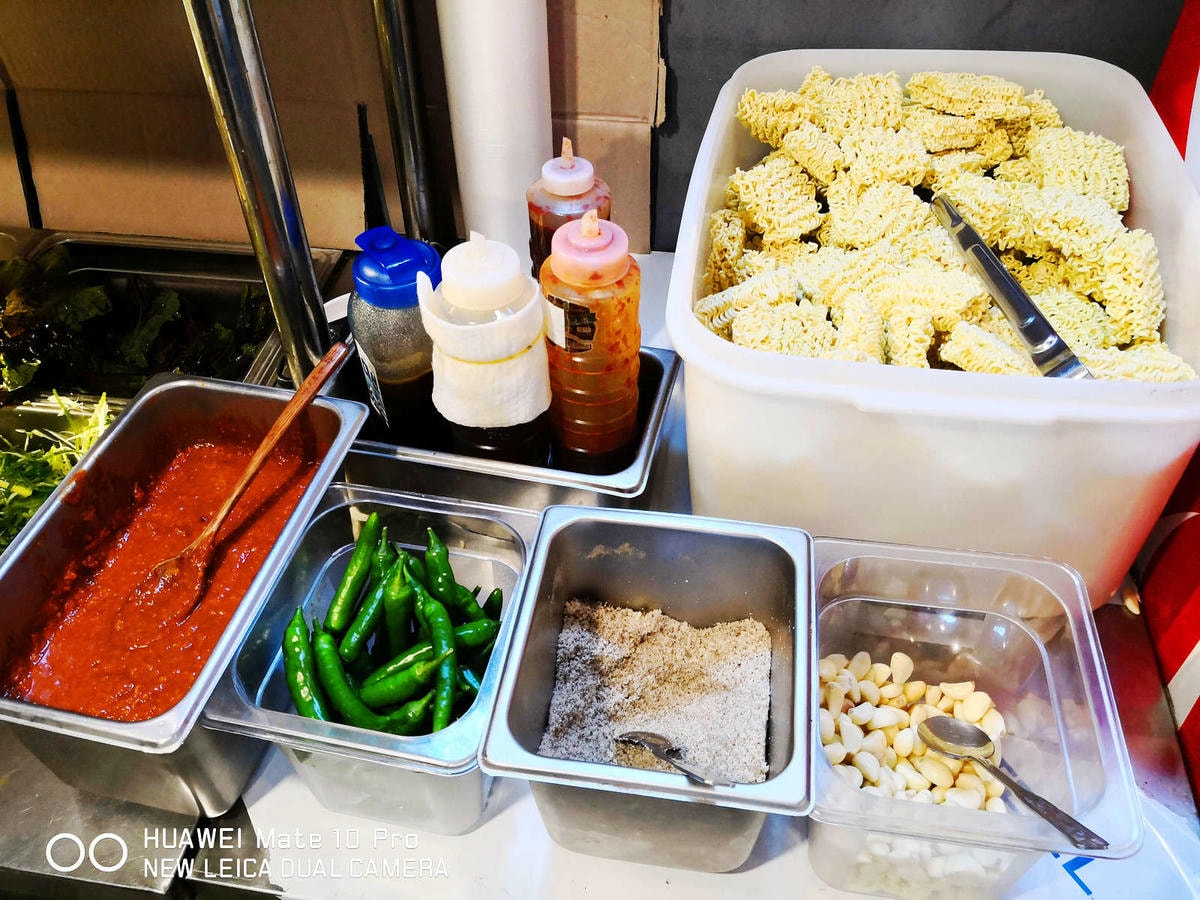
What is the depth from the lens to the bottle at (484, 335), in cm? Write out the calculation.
Edge pixels: (475, 232), (500, 459)
Actual size across the view: about 17.5 cm
Apparent size = sqrt((500 - 475)^2 + (459 - 232)^2) = 228 px
Focal length: about 940 px
Distance from the camera = focal length * actual size / apparent size = 940 * 17.5 / 228 = 72.1 cm
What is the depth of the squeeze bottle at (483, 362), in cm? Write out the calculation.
Edge pixels: (475, 232), (497, 457)
Actual size across the view: about 17.5 cm
Apparent size = sqrt((497 - 475)^2 + (457 - 232)^2) = 226 px
Distance from the camera = focal length * actual size / apparent size = 940 * 17.5 / 226 = 72.8 cm
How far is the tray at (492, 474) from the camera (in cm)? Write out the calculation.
Edge pixels: (343, 474), (680, 366)
Actual size across the view: about 28.8 cm
Apparent size = sqrt((680 - 343)^2 + (474 - 366)^2) = 354 px
Distance from the camera = focal length * actual size / apparent size = 940 * 28.8 / 354 = 76.5 cm
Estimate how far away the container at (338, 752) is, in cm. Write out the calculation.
Edge pixels: (390, 492), (338, 812)
Actual size across the view: about 20.6 cm
Apparent size = sqrt((390 - 338)^2 + (812 - 492)^2) = 324 px
Distance from the camera = focal length * actual size / apparent size = 940 * 20.6 / 324 = 59.8 cm
